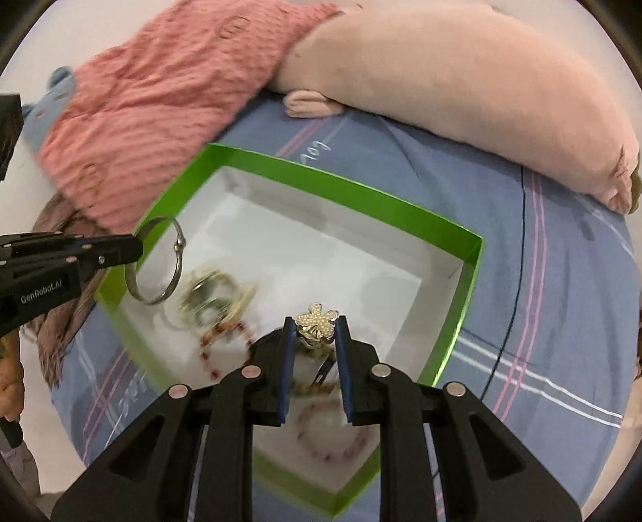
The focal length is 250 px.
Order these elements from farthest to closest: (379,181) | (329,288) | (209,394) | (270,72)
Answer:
(270,72) → (379,181) → (329,288) → (209,394)

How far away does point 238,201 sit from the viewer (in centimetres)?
27.6

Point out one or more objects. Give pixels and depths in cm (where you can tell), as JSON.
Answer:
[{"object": "blue striped bedsheet", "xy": [541, 321]}, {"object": "pale pink pillow", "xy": [461, 80], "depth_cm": 18.8}, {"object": "green-walled box", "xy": [467, 281], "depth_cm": 13.8}, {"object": "pink blanket", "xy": [160, 100], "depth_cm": 25.1}, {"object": "pinkish beaded bracelet", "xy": [333, 437]}, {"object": "dark red beaded string", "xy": [224, 341]}]

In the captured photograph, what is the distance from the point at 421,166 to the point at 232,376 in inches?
11.30

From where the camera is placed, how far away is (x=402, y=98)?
0.250 meters

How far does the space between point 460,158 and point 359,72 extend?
6.92 inches

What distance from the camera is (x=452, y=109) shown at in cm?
22.2

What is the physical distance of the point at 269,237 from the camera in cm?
24.8

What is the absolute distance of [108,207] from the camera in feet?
0.719

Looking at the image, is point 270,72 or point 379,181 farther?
point 270,72

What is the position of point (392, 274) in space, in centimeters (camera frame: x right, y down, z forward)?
(6.6, 1.0, 21.3)

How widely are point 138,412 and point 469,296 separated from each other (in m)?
0.324

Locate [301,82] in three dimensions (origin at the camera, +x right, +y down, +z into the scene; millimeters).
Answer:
(-24, -282, 312)

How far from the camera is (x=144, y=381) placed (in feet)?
0.648

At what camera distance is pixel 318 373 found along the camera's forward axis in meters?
0.156

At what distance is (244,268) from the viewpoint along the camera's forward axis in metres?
0.237

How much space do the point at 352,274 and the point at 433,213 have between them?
9.2 centimetres

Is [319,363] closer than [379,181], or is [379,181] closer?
[319,363]
